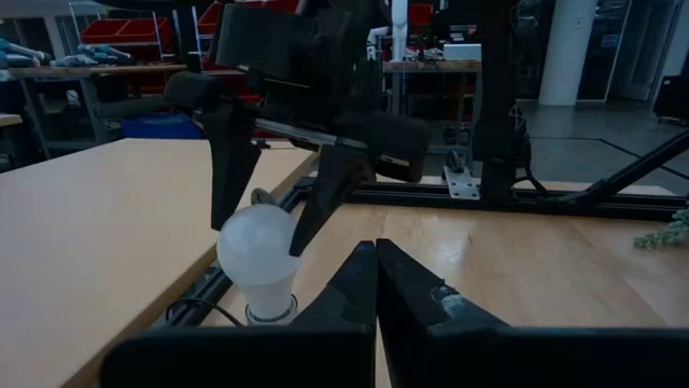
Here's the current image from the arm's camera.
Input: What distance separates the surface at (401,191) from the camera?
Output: I'd say 67.4 centimeters.
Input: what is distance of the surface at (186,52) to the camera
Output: The surface at (186,52) sits about 356.2 centimeters away.
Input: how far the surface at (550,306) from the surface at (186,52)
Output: Approximately 402.8 centimeters.
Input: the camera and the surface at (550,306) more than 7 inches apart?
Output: yes
